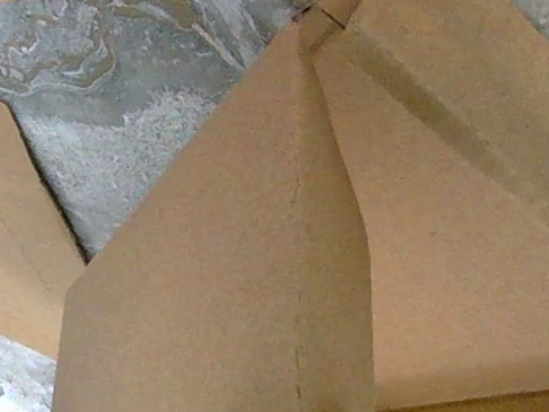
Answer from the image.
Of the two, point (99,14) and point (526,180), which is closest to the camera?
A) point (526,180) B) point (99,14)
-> A
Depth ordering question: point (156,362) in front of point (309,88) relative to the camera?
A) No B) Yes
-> A
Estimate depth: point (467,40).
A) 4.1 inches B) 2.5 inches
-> A
